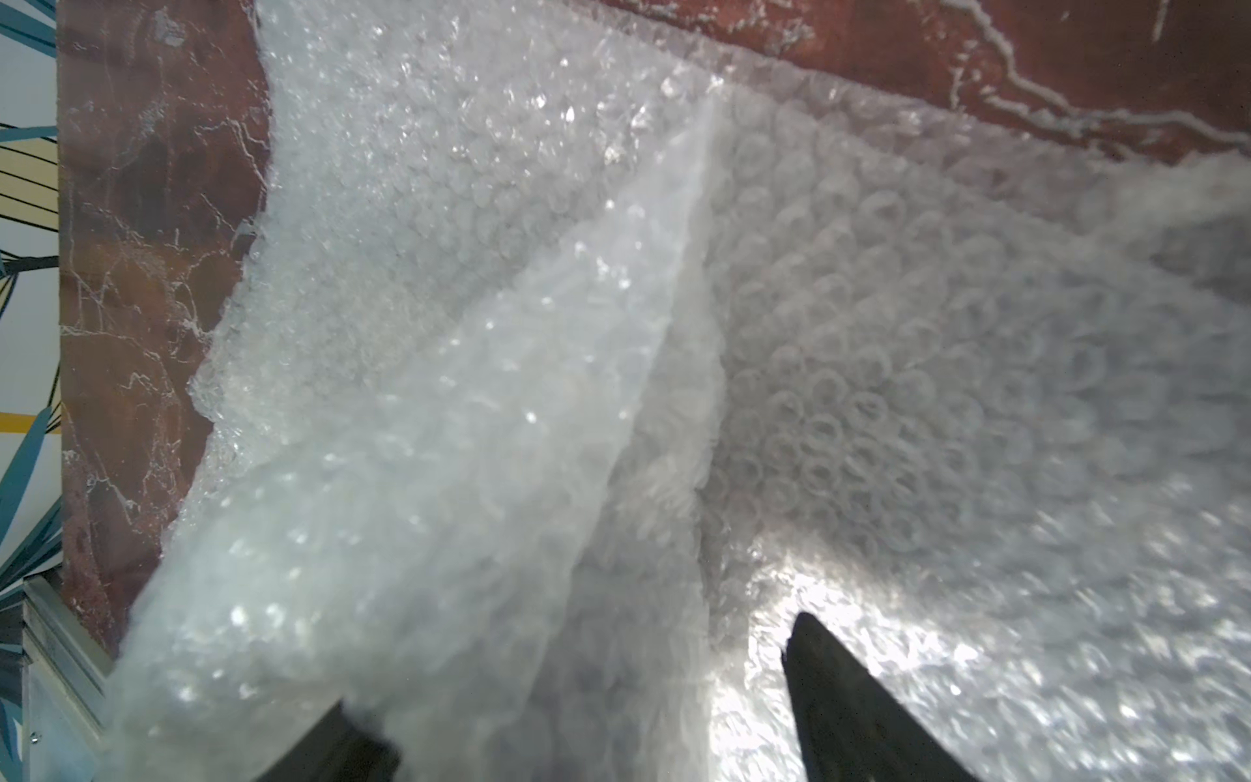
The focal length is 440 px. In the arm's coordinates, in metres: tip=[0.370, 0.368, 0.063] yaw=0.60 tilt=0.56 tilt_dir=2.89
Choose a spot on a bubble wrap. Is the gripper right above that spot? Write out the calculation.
Bubble wrap: at (836, 321)
Where the gripper would land: (675, 549)
Offset right in the image ≈ 0.044 m
Offset up in the image ≈ 0.066 m
Image right, in the arm's axes = (cos(yaw), sin(yaw)) = (cos(0.60), sin(0.60)) = (0.825, 0.565)
Image up, in the arm's axes = (-sin(yaw), cos(yaw)) = (-0.565, 0.825)
Move = offset right × image right + offset up × image up = 0.044 × (0.825, 0.565) + 0.066 × (-0.565, 0.825) = (-0.001, 0.079) m
Goal = tip + move = (0.370, 0.368) + (-0.001, 0.079) = (0.369, 0.447) m
Distance to move = √((-0.001)² + 0.079²) = 0.079 m
Lined up (within 0.02 m)? 0.079 ≥ 0.02, so no
